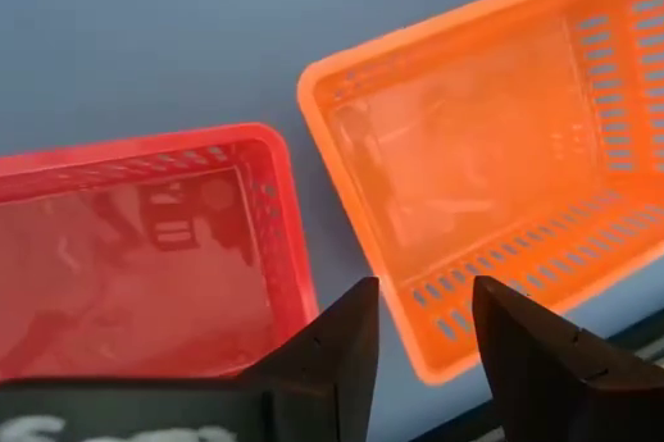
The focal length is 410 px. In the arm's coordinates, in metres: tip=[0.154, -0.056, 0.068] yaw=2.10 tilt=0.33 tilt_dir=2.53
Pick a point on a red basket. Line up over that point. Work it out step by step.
Red basket: pixel (142, 277)
Spot straight below the gripper: (359, 228)
Gap right in the image: about -0.084 m
Gap up in the image: about -0.012 m
Image right, in the arm's axes = (cos(yaw), sin(yaw)) = (cos(2.10), sin(2.10)) = (-0.505, 0.863)
Image up, in the arm's axes = (-sin(yaw), cos(yaw)) = (-0.863, -0.505)
Move = gap right * image right + gap up * image up = -0.084 * (-0.505, 0.863) + (-0.012) * (-0.863, -0.505) = (0.053, -0.066) m
Goal = tip + move = (0.154, -0.056) + (0.053, -0.066) = (0.207, -0.122) m
Distance to move = sqrt(0.053^2 + (-0.066)^2) = 0.085 m
Lined up to begin with (within 0.02 m)? 0.085 >= 0.02, so no
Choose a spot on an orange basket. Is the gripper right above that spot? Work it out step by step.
Orange basket: pixel (518, 122)
Spot straight below the gripper: (359, 228)
Gap right in the image: about 0.077 m
Gap up in the image: about 0.044 m
Image right, in the arm's axes = (cos(yaw), sin(yaw)) = (cos(2.10), sin(2.10)) = (-0.505, 0.863)
Image up, in the arm's axes = (-sin(yaw), cos(yaw)) = (-0.863, -0.505)
Move = gap right * image right + gap up * image up = 0.077 * (-0.505, 0.863) + 0.044 * (-0.863, -0.505) = (-0.077, 0.044) m
Goal = tip + move = (0.154, -0.056) + (-0.077, 0.044) = (0.077, -0.012) m
Distance to move = sqrt((-0.077)^2 + 0.044^2) = 0.089 m
Lined up (within 0.02 m)? 0.089 >= 0.02, so no
